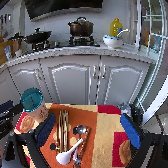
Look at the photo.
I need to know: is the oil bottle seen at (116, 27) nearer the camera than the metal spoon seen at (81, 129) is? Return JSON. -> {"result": false}
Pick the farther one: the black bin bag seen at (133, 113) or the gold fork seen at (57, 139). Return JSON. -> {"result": "black bin bag"}
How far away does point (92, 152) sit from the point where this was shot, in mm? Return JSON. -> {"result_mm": 219}
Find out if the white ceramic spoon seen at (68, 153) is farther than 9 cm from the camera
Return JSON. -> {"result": true}
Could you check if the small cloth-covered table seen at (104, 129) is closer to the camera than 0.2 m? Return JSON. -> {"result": false}
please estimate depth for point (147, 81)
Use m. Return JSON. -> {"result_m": 0.585}
